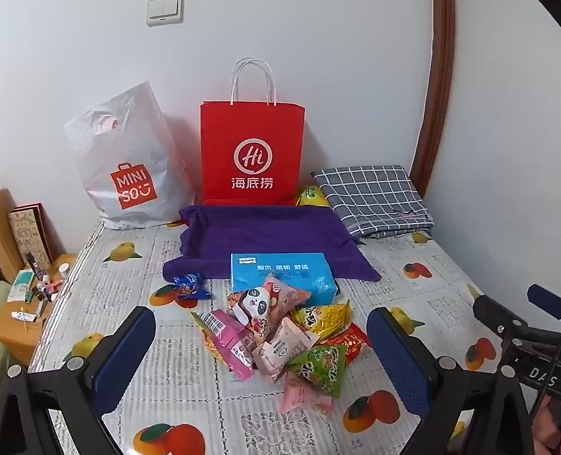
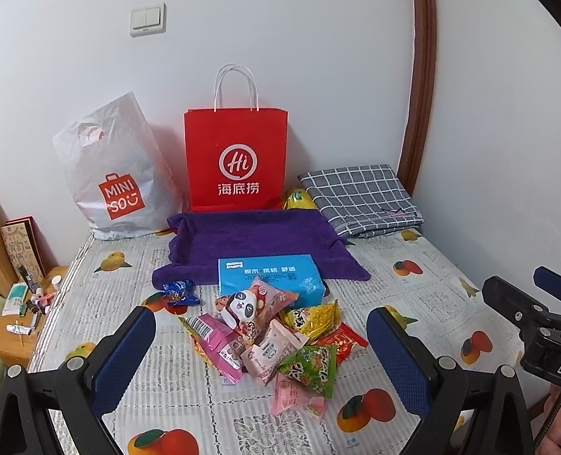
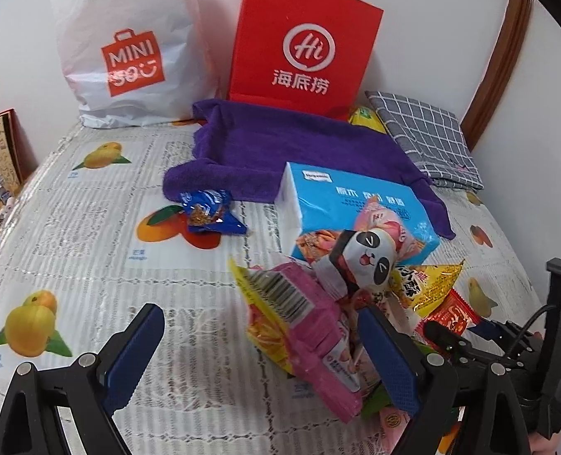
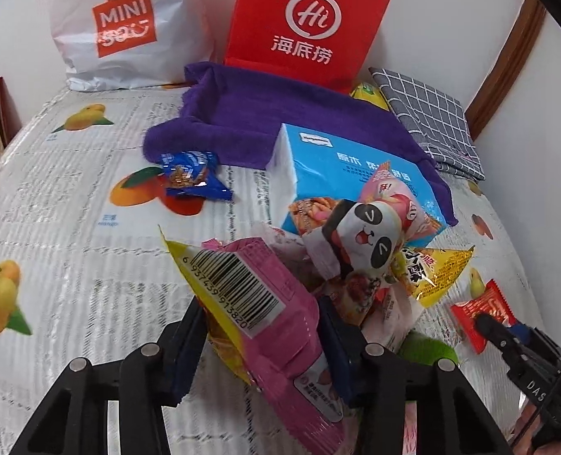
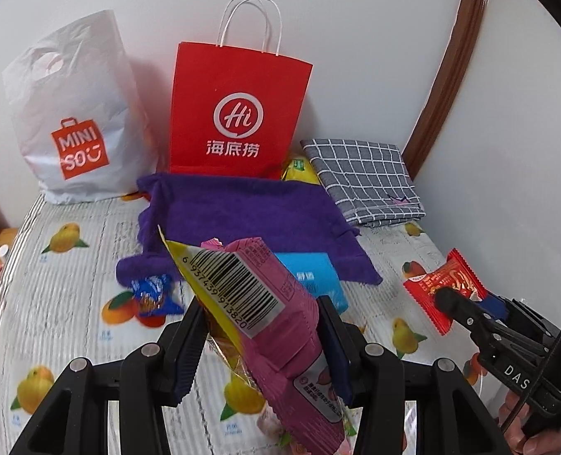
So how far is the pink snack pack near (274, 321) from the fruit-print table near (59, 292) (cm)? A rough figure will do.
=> 32 cm
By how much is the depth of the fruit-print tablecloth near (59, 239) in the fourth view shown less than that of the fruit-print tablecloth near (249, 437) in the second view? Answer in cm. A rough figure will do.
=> 7 cm
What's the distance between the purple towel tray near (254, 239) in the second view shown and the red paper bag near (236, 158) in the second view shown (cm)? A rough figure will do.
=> 18 cm
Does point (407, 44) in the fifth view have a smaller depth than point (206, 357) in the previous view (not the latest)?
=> no
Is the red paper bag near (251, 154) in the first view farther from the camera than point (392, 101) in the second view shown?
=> no
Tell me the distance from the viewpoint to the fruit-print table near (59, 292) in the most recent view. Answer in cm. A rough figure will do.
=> 23 cm
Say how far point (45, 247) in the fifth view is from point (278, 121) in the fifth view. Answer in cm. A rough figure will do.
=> 45 cm
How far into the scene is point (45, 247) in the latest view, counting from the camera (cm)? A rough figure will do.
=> 26 cm
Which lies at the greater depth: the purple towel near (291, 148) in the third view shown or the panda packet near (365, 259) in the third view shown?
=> the purple towel
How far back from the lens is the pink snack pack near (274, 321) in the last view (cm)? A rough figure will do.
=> 8 cm
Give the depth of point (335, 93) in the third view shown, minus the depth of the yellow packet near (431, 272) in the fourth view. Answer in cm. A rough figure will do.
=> 22 cm
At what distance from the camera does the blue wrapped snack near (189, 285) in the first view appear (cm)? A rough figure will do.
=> 38 cm
